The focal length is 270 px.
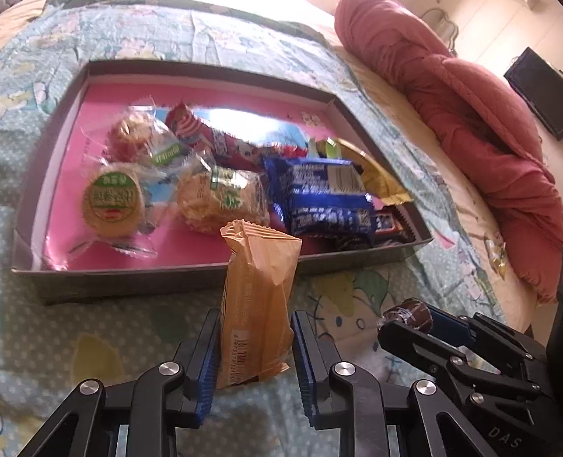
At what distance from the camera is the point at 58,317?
9.6 centimetres

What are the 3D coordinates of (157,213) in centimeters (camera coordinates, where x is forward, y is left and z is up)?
(15.5, 7.7, 1.0)

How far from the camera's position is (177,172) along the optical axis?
15.7cm

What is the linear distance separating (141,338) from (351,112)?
12.72 inches

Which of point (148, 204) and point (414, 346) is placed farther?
point (148, 204)

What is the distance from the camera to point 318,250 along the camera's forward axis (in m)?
0.181

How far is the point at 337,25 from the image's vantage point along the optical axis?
669 millimetres

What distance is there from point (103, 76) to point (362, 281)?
1.017ft

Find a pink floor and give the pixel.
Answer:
[167, 249]

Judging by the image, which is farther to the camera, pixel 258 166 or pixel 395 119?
pixel 395 119

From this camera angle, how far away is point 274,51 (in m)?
0.422

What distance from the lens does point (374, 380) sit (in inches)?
2.82

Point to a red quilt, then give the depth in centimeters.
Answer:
[461,114], 59.4 centimeters

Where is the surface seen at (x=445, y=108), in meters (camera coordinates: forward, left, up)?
(0.617, -0.473, 0.350)

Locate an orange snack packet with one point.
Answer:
[259, 298]

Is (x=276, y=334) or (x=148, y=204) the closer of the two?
(x=276, y=334)

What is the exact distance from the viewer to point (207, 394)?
0.073 meters

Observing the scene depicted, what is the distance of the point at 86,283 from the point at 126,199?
0.046m

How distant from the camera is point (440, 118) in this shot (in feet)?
2.030

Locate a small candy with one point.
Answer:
(495,252)

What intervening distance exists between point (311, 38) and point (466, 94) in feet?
1.430
